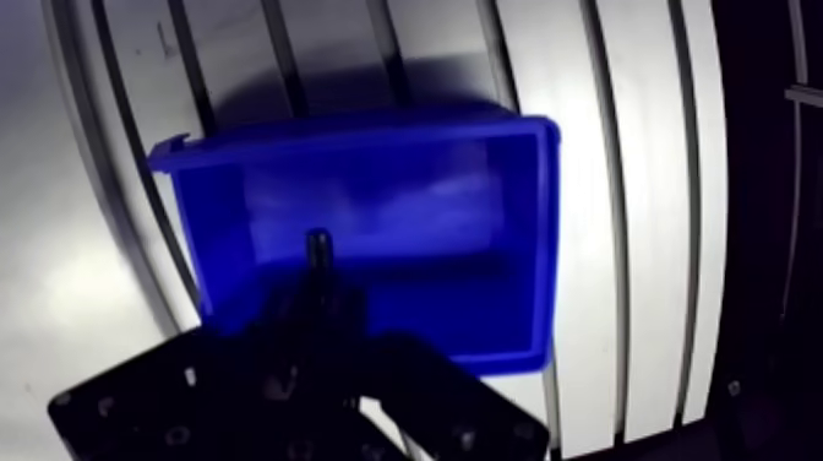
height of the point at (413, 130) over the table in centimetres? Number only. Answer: 7.4
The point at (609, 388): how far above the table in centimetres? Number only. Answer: 0.0
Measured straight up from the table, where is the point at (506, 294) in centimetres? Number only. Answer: 2.7
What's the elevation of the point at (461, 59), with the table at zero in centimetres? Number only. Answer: 0.0
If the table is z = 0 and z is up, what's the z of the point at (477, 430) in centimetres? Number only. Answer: 15.6
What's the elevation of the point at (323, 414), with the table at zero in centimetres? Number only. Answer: 15.7
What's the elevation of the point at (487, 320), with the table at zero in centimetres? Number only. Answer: 4.5
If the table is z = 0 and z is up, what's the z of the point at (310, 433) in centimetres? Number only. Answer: 16.4
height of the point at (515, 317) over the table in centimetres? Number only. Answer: 4.6
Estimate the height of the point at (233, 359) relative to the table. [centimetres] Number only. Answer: 13.9
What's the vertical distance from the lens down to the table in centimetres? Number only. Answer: 22.7
